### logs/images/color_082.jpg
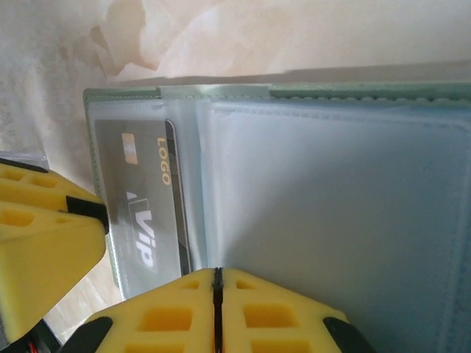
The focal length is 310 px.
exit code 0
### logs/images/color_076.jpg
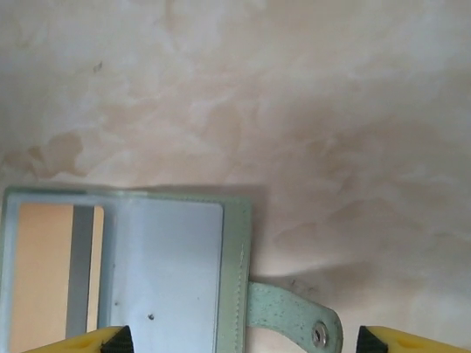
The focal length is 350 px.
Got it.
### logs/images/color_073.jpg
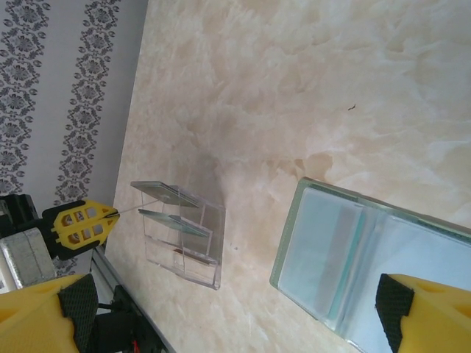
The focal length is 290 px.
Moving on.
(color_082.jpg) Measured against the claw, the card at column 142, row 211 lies left.
